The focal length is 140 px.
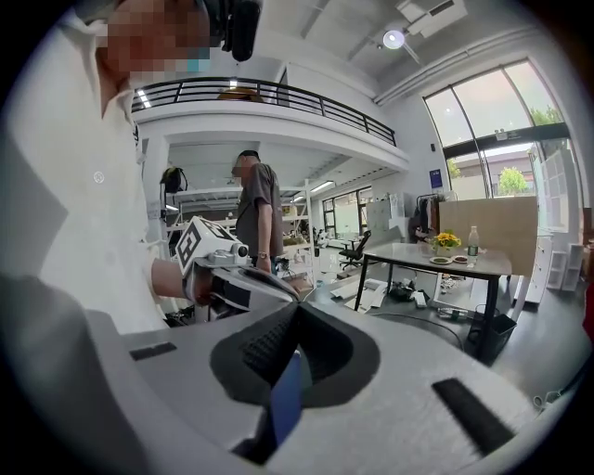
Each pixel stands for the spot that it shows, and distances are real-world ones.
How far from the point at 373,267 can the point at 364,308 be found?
5.651 feet

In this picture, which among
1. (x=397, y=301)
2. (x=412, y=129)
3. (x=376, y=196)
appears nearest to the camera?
(x=397, y=301)

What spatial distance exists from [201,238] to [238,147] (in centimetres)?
303.2

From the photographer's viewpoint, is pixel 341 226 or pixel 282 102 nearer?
pixel 282 102

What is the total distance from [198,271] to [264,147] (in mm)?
3032

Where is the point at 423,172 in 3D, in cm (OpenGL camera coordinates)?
(325.0, 156.7, -274.0)

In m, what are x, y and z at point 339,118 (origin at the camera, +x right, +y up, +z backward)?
(0.913, 2.531, -2.534)

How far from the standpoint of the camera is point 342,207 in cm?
572.0

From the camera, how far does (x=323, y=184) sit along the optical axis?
433.2 cm

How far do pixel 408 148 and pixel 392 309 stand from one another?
4.127 metres

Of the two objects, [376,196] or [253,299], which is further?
[376,196]

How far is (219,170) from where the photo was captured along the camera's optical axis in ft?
10.362

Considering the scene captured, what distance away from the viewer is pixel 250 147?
247.7cm

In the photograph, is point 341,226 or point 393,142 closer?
point 393,142

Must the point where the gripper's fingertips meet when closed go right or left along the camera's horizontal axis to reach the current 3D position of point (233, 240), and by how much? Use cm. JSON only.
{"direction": "left", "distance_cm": 9.0}

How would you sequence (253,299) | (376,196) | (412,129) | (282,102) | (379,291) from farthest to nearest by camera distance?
(376,196) > (412,129) > (282,102) > (379,291) > (253,299)

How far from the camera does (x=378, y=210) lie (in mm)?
3916

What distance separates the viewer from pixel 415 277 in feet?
6.163

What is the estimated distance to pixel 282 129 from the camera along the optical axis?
73.73 inches

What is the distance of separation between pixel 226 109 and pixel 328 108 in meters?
2.123

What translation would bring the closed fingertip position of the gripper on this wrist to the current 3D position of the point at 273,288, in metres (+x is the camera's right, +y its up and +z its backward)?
(-0.018, -0.004, -0.029)

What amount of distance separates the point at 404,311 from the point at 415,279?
3.171ft

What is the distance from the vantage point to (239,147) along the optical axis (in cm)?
244.3

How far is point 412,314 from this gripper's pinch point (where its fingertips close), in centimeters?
177.8

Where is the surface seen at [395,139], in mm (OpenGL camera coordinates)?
(2912, 2771, -3221)

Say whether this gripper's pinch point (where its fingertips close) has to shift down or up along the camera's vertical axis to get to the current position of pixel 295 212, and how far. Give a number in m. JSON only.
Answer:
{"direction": "up", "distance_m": 0.351}

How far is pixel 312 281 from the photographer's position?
7.110 feet
